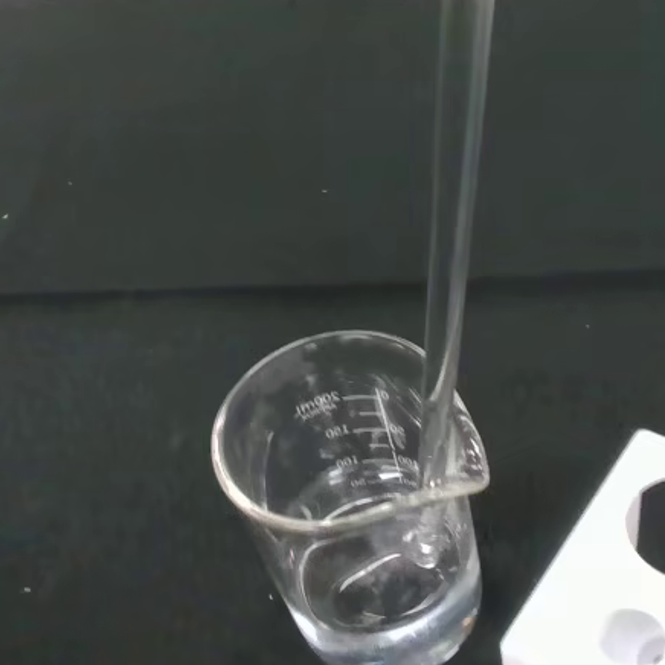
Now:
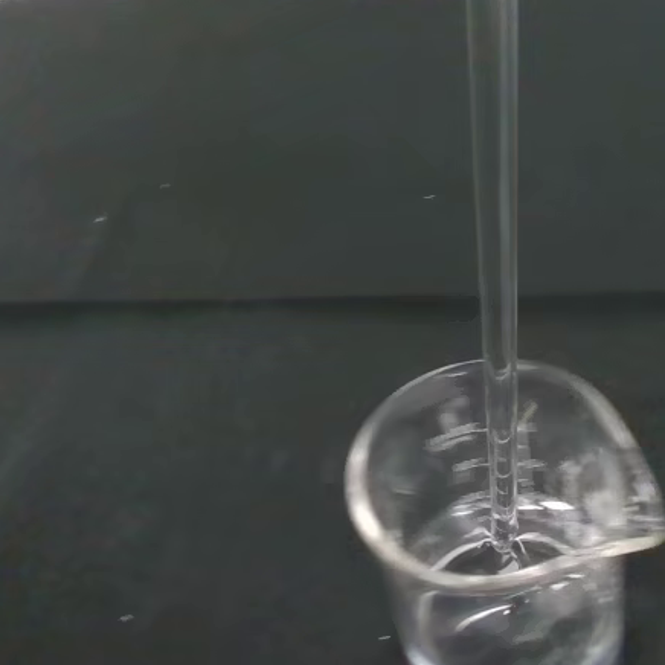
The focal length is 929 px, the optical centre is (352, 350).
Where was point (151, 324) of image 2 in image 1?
[55, 313]
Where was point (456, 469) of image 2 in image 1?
[326, 437]
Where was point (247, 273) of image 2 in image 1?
[150, 263]
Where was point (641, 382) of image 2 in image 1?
[511, 356]
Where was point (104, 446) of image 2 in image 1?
[7, 431]
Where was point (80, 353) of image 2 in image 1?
out of view
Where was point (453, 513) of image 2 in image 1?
[328, 481]
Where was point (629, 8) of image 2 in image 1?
[516, 8]
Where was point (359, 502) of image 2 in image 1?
[221, 465]
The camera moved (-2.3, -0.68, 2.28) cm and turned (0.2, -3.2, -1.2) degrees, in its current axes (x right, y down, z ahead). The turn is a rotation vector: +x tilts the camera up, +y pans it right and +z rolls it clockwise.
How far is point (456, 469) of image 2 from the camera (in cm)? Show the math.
Match in image 1: (326, 437)
Lens distortion: small
With the camera's turn undone = (326, 437) rotated by (-0.2, 3.2, 1.2) degrees = (376, 440)
Shift in x = 376 - 456 = -80 px
Pixels from centre = 376 - 352 = 24 px
Depth = (focal length * move right - pixels from centre * move ahead) / shift = (929 * (-2.3) - 24 * 2.28) / (-80) = (-2136.7 - 54.72) / (-80) = -2191.42 / (-80) = 27.4 cm
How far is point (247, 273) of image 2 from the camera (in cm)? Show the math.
Match in image 1: (150, 263)
Lens distortion: small
With the camera's turn undone = (150, 263) rotated by (-0.2, 3.2, 1.2) degrees = (206, 264)
Shift in x = 206 - 247 = -41 px
Pixels from centre = 206 - 352 = -146 px
Depth = (focal length * move right - pixels from centre * move ahead) / shift = (929 * (-2.3) - (-146) * 2.28) / (-41) = (-2136.7 - (-332.88)) / (-41) = -1803.82 / (-41) = 44.0 cm
